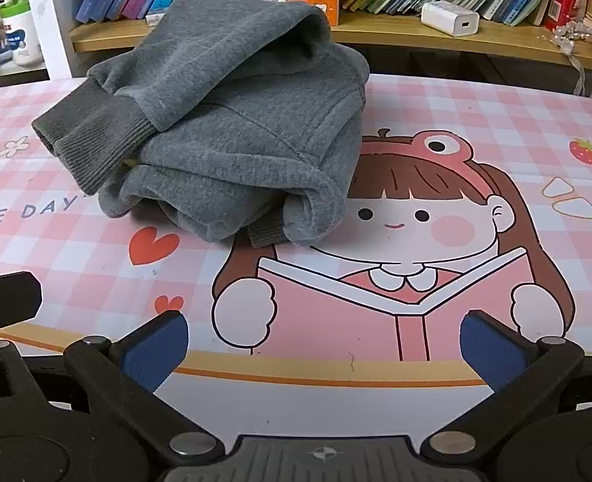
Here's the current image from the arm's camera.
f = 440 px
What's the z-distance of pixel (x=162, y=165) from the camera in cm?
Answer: 21.8
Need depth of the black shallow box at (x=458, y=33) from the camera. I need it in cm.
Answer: Black shallow box not found
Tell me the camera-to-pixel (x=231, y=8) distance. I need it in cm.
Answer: 28.5
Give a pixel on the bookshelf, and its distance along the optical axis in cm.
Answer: (x=396, y=29), 43.2 centimeters
